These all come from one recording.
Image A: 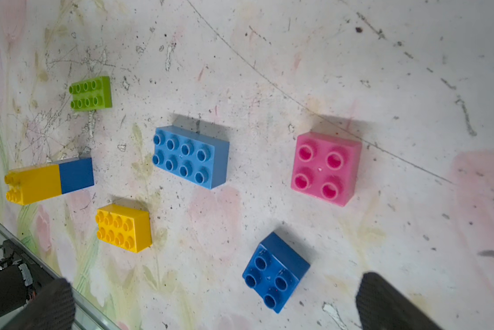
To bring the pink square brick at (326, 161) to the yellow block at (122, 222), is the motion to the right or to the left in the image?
Left
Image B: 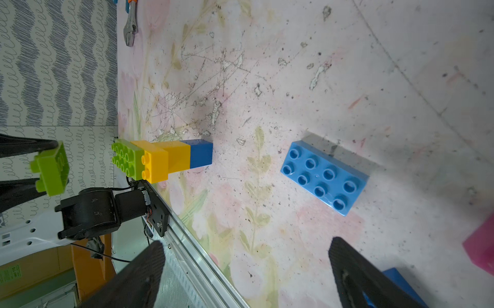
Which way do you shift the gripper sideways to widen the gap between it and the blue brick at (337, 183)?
Left
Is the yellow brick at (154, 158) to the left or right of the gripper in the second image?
Left
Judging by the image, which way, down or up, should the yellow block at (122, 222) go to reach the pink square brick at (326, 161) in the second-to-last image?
Up
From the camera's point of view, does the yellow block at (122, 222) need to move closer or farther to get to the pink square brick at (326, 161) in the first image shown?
Closer
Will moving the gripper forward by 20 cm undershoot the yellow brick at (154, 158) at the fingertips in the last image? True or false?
False
